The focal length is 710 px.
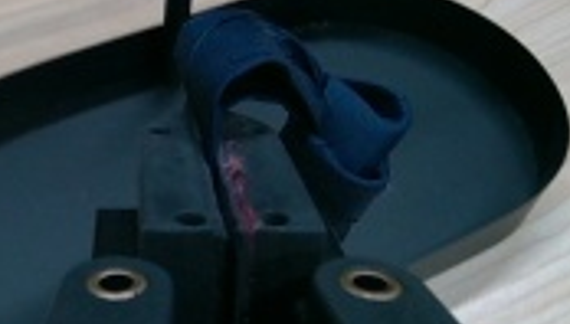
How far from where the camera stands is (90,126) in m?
0.319

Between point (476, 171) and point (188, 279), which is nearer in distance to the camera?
point (188, 279)

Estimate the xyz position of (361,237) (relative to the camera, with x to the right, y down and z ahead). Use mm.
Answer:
(30, 31, 308)

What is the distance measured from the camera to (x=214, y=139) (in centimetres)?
10.2

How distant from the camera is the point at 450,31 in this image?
383mm

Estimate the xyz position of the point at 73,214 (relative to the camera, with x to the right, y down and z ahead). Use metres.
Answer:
(-0.088, 0.022, 0.287)

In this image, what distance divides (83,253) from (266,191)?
20.5cm

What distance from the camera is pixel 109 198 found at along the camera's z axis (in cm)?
29.6

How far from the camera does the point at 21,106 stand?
0.304 m

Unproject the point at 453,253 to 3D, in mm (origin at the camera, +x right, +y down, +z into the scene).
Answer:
(62, 35, 292)

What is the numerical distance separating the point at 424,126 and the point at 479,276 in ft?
0.265

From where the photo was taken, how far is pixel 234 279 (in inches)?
3.27

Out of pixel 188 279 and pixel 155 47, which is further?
pixel 155 47

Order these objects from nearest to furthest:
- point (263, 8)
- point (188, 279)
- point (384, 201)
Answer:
point (188, 279) < point (384, 201) < point (263, 8)

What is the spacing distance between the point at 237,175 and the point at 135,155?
22.8 centimetres

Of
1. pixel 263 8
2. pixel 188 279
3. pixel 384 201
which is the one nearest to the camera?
pixel 188 279

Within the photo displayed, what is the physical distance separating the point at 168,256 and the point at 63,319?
0.017m

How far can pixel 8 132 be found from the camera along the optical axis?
30.5 centimetres

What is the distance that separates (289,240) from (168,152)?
0.98 inches

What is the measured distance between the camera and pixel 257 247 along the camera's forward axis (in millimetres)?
81

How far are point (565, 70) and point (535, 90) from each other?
2.16 inches

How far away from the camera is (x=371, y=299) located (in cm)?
7.4
